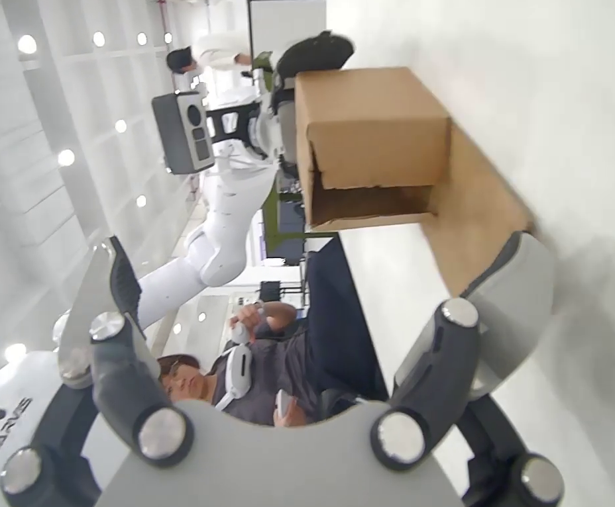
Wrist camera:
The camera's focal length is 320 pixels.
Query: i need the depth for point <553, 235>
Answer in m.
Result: 0.104 m.
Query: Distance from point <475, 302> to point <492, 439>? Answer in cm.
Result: 3.4 cm.
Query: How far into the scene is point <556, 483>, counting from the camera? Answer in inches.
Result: 2.7 in.
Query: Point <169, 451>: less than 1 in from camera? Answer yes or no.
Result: No.
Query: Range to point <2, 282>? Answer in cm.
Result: 391.7 cm.
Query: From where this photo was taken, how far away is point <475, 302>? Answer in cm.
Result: 8.2 cm.
